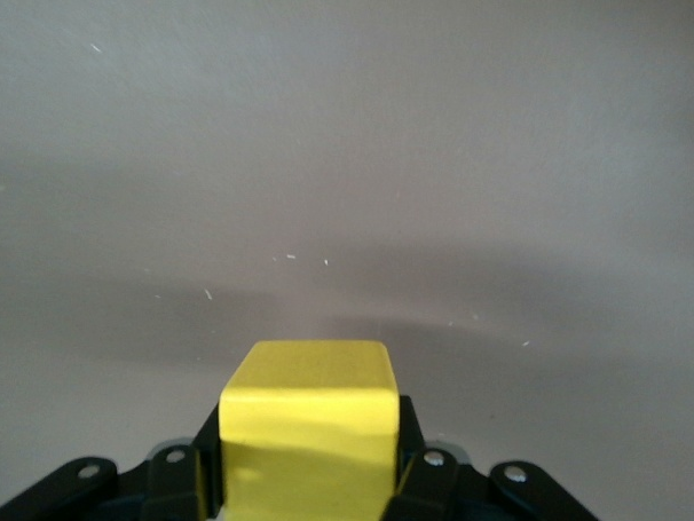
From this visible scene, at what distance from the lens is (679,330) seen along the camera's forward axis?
27.0 centimetres

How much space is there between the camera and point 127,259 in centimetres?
26.0

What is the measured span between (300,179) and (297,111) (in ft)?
0.12

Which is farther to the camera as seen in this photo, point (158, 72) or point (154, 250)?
point (154, 250)

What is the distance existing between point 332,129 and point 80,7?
0.14 metres

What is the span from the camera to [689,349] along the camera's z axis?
27.3 centimetres

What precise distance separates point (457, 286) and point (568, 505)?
0.566ft

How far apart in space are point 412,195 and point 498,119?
62 millimetres

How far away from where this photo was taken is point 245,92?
23.8cm

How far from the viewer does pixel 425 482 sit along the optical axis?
10.5 cm

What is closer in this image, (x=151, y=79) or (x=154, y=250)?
(x=151, y=79)

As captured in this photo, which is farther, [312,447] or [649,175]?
[649,175]

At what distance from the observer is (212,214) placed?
0.25 meters

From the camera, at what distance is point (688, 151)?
24.5 centimetres

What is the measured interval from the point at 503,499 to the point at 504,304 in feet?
0.57

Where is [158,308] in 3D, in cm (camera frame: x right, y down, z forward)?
(-11.3, 2.9, 26.7)

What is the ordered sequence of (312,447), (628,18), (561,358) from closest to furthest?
(312,447), (628,18), (561,358)

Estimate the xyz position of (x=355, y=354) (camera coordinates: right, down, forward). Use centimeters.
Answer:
(0.3, 3.4, 15.9)

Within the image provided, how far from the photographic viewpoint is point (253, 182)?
25.0cm

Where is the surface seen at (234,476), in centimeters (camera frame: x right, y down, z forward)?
(-3.2, 6.2, 12.7)

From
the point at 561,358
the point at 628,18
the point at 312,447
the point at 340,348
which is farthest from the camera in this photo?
the point at 561,358

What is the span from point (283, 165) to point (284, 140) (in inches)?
0.54

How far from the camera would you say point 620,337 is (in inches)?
10.66
